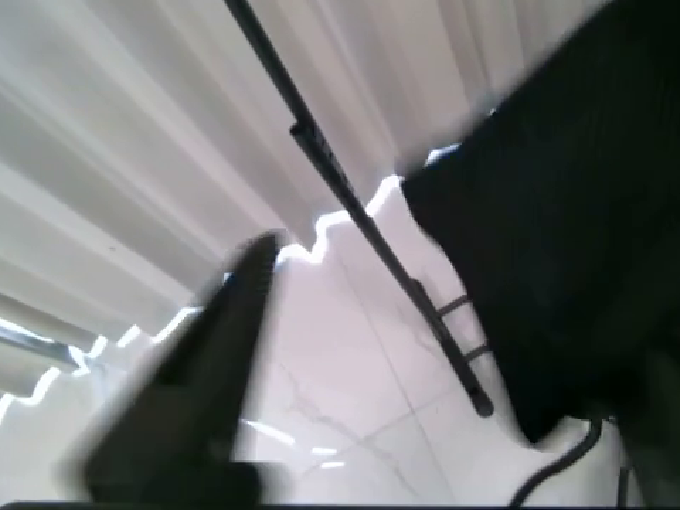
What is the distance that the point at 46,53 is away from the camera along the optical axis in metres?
0.902

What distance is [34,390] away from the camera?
5.118 feet

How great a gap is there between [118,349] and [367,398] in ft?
2.825

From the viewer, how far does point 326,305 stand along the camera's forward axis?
132.0 centimetres

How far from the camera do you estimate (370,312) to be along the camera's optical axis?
1259 mm

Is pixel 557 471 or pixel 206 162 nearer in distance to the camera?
pixel 557 471

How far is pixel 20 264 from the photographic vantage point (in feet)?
3.948

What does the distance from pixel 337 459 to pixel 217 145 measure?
0.818m

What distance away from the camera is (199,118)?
1.108m

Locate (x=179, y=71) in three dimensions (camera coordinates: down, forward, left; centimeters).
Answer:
(-39.3, 101.8, 34.2)

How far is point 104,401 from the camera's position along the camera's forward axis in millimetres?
1441

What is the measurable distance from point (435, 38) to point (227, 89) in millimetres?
538

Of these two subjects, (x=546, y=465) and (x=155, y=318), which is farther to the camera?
(x=155, y=318)

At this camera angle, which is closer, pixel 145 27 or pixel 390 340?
pixel 145 27

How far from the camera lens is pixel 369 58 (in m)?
1.153

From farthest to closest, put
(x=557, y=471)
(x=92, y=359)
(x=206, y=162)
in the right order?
(x=92, y=359) > (x=206, y=162) > (x=557, y=471)

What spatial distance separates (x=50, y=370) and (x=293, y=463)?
90.4 centimetres

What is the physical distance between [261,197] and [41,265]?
57.4 centimetres

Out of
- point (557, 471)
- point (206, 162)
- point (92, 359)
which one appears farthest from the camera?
point (92, 359)

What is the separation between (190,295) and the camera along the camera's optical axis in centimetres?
147.5

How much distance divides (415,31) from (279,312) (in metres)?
0.847

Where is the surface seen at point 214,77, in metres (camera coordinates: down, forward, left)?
(-0.398, 1.060, 0.278)

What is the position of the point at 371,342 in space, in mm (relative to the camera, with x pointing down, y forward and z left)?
(230, 1213, -86)
